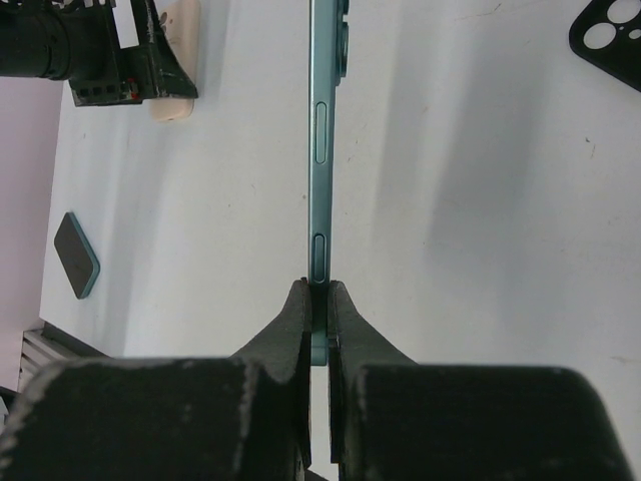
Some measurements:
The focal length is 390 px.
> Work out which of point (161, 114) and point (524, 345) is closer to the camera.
point (524, 345)
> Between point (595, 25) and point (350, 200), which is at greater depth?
point (350, 200)
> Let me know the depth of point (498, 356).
27 centimetres
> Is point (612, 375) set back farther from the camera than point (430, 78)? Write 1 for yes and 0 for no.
0
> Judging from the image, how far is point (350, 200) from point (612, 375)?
22 centimetres
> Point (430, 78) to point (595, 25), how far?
11 centimetres
